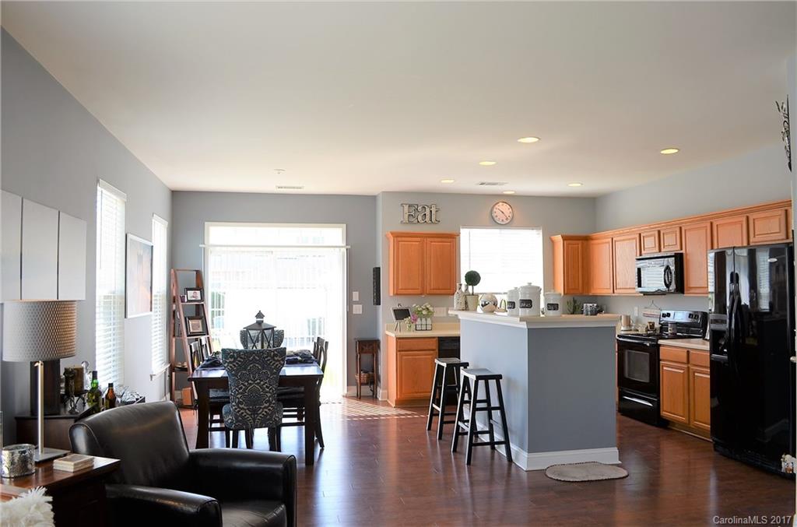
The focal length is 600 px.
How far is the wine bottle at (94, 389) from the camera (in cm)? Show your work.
Opposite edges: (95, 370), (93, 410)
Actual size ≈ 23.8 cm
Size in the image = √((95 - 93)² + (410 - 370)²) = 40 px
Depth = focal length × actual size / size in the image = 600 × 23.8 / 40 = 357.0 cm
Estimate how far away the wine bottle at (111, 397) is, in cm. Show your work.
Opposite edges: (110, 382), (110, 408)
Actual size ≈ 13.4 cm
Size in the image = 408 - 382 = 26 px
Depth = focal length × actual size / size in the image = 600 × 13.4 / 26 = 309.2 cm
